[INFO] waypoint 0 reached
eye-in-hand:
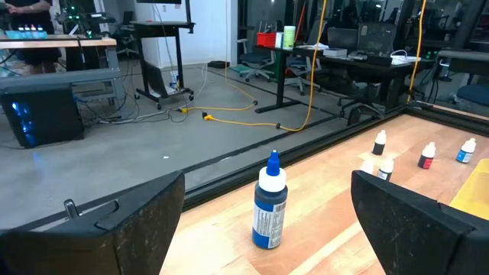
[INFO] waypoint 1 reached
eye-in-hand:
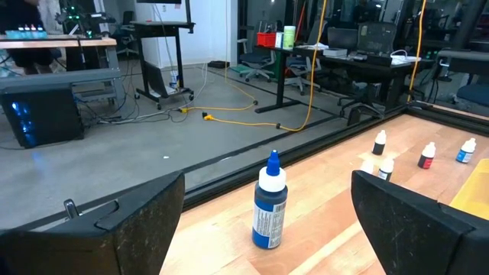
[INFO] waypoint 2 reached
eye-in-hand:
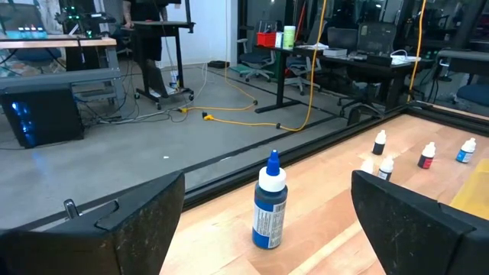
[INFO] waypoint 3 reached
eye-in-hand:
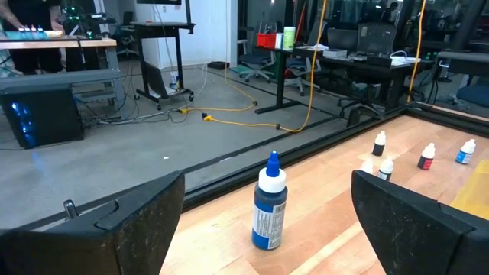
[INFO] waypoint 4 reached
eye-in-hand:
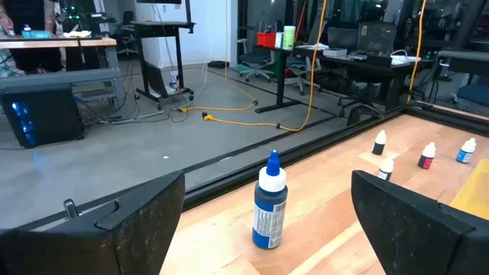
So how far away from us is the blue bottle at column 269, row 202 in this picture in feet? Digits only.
0.8

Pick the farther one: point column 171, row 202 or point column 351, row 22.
point column 351, row 22

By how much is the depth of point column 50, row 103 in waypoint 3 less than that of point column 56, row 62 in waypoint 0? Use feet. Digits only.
1.2

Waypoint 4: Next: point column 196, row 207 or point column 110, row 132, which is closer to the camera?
point column 196, row 207

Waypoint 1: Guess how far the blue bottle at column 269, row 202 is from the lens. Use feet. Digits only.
0.8

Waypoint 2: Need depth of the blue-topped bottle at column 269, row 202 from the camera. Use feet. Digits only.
0.8

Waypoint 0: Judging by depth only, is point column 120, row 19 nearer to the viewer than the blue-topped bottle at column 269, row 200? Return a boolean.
False

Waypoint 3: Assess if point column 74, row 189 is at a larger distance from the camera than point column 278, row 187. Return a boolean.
True

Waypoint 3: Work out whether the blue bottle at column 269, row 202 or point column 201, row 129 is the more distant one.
point column 201, row 129

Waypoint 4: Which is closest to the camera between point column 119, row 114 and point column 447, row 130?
point column 447, row 130

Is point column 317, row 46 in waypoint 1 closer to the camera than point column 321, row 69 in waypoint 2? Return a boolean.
True

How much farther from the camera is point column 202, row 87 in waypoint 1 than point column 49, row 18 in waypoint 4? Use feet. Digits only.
5.0

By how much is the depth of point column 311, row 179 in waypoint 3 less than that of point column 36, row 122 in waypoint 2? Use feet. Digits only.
5.3

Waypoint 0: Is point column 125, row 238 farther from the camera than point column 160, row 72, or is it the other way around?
point column 160, row 72

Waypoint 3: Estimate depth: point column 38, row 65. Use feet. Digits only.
7.6

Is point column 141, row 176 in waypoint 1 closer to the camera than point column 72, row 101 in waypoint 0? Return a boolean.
True

